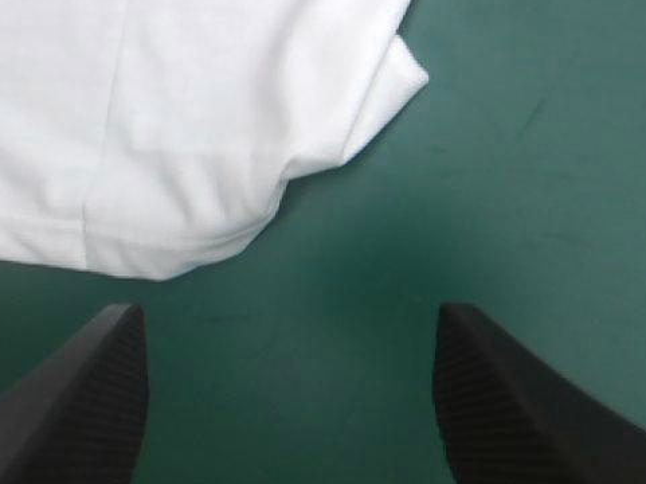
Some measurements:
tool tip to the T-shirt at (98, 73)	18.5 cm
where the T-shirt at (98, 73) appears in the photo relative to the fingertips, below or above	above
